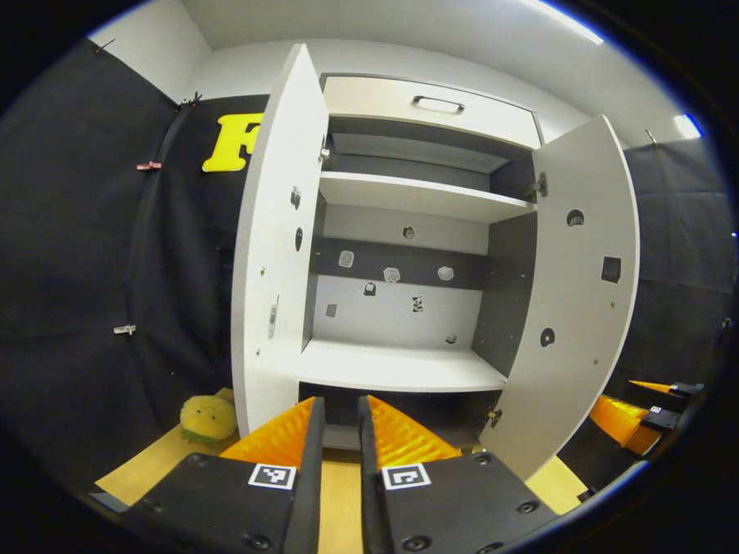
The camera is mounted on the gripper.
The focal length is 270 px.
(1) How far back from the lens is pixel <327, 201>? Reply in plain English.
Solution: Roughly 70.2 centimeters from the viewpoint.
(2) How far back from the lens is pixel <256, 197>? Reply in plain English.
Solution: Roughly 21.3 centimeters from the viewpoint.
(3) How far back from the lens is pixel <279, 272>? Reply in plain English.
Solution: Roughly 31.2 centimeters from the viewpoint.
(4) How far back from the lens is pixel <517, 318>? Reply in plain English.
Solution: Roughly 54.7 centimeters from the viewpoint.
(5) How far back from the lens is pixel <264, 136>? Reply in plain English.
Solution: Roughly 20.7 centimeters from the viewpoint.
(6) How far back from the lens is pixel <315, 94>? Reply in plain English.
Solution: Roughly 32.2 centimeters from the viewpoint.
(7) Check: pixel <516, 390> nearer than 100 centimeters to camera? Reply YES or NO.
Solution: YES.
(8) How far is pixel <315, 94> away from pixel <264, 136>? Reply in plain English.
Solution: Roughly 21.4 centimeters in a straight line.
